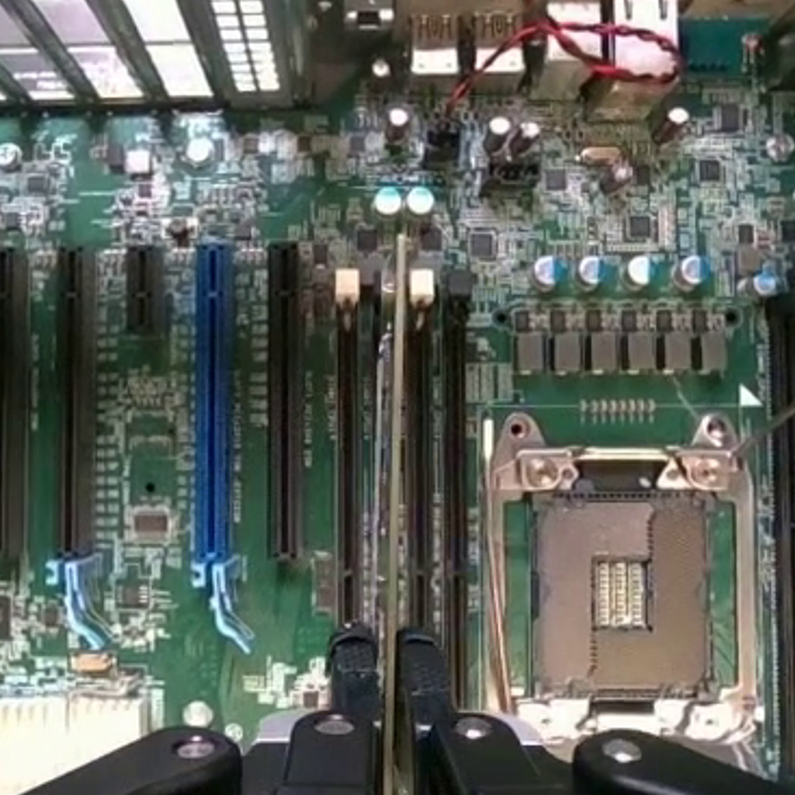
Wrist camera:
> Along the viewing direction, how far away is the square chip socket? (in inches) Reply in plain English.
The square chip socket lies at roughly 9.6 inches from the camera.
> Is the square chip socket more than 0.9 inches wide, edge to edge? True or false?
true
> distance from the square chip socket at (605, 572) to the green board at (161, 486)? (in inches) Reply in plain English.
The real-world distance between the square chip socket and the green board is approximately 5.1 inches.
